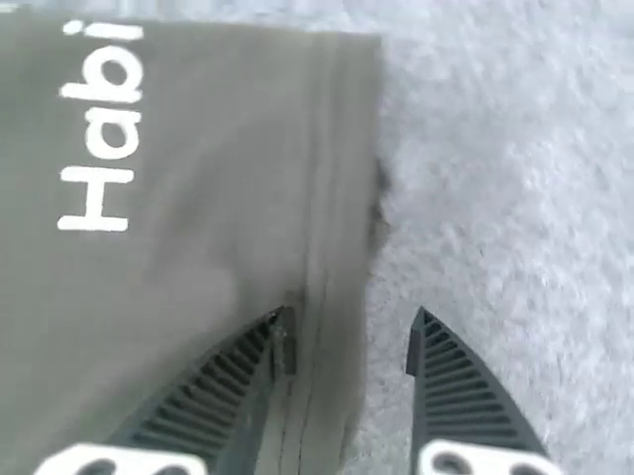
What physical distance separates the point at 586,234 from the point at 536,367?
0.215 feet

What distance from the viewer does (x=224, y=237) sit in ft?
0.477

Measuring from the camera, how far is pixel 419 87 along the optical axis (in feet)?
0.569

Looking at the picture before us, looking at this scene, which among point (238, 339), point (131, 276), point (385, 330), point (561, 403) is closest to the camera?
point (238, 339)

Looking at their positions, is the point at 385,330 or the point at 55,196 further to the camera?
the point at 385,330

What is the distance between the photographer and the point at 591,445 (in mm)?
217

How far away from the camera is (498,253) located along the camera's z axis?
0.192 meters

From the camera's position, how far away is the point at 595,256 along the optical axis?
209 millimetres

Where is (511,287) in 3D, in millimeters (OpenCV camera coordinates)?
(80, 21, 194)

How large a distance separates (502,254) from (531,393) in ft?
0.215

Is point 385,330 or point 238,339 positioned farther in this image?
point 385,330

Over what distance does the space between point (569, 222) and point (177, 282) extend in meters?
0.169

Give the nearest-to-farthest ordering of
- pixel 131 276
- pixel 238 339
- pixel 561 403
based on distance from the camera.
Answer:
pixel 238 339 < pixel 131 276 < pixel 561 403

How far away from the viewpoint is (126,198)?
13.6 cm

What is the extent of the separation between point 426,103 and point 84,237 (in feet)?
0.428

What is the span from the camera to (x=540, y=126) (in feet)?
0.640

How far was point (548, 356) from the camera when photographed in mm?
204

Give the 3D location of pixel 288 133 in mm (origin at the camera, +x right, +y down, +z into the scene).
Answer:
(-13, -35, 150)

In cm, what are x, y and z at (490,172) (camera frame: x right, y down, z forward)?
(6.9, -2.8, 18.8)

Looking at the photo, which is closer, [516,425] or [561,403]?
[516,425]

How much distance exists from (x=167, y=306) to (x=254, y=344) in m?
0.043

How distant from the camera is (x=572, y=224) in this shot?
203 millimetres
